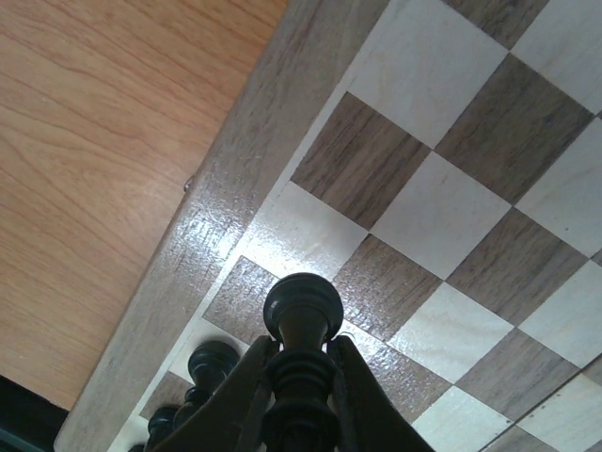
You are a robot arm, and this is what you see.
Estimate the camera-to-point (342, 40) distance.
3.9 inches
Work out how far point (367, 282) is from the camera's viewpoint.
4.8 inches
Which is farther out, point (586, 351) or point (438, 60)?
point (586, 351)
